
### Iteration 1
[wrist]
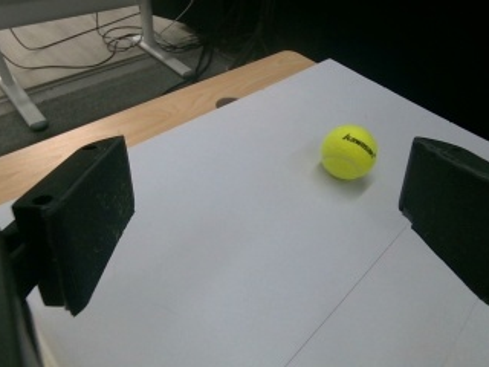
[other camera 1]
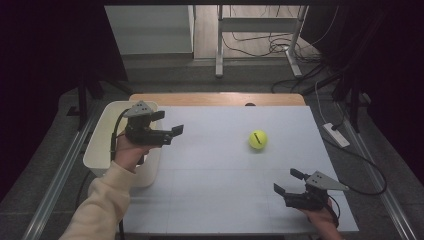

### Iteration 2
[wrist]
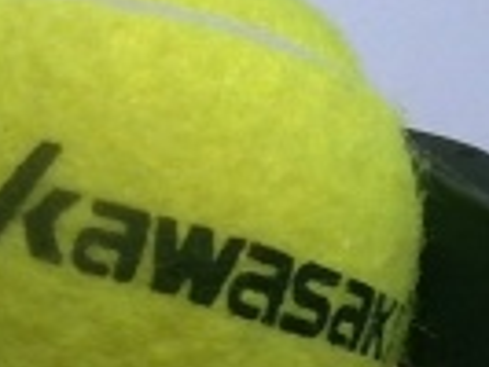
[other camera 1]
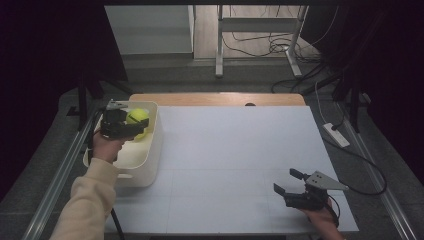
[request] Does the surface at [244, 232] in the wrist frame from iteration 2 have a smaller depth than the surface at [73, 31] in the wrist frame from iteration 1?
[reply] Yes.
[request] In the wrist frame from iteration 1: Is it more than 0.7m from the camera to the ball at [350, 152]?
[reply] No.
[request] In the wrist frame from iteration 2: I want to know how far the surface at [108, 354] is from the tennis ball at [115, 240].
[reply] About 0.012m.
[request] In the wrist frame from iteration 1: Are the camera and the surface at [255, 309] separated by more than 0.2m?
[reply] Yes.
